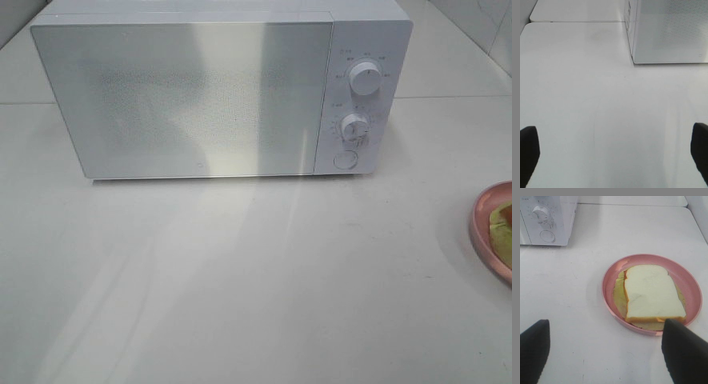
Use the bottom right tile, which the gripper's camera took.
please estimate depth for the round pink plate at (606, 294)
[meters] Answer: 0.426 meters
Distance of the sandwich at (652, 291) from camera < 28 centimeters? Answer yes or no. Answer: No
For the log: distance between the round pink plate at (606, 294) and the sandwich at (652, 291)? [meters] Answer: 0.099 meters
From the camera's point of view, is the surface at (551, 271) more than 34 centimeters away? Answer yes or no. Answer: Yes
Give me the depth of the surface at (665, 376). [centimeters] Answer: 34.4 centimeters
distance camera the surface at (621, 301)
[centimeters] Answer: 40.3 centimeters
